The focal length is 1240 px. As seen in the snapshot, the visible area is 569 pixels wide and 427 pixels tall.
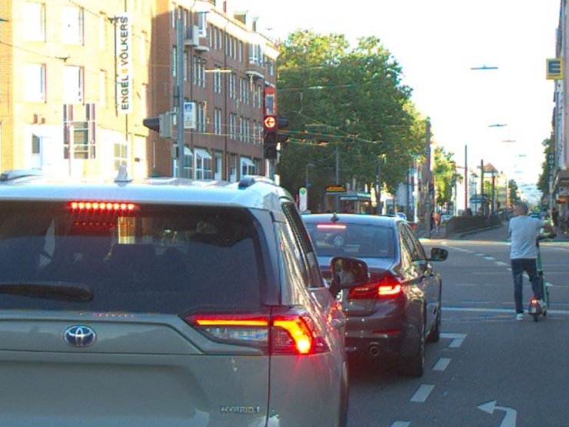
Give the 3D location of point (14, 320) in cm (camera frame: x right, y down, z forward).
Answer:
(-92, 35, 425)

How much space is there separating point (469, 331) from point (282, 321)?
39.4 feet

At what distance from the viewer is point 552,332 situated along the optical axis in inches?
629

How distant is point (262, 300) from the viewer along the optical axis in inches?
165

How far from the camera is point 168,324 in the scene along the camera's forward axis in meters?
4.24

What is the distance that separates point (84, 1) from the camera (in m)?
72.4

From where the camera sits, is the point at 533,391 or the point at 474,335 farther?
the point at 474,335

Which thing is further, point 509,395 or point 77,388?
point 509,395

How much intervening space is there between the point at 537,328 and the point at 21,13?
57.9 metres

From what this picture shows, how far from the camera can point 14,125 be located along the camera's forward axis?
6996 cm

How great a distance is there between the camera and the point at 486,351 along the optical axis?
1387 centimetres

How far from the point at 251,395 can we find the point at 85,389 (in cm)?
56

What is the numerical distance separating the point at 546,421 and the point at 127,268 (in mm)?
5919

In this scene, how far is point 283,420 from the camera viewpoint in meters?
4.28

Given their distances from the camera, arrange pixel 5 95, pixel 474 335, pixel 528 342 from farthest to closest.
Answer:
pixel 5 95, pixel 474 335, pixel 528 342

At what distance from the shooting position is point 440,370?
12.3 metres

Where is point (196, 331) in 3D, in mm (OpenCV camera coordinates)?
(-301, 384, 4251)

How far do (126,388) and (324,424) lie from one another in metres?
0.73

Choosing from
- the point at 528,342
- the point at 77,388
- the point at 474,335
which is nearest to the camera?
the point at 77,388

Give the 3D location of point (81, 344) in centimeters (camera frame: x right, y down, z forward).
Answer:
(-69, 43, 426)

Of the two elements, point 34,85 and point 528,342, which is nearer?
point 528,342

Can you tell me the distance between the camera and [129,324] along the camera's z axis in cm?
424

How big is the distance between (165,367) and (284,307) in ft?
1.56
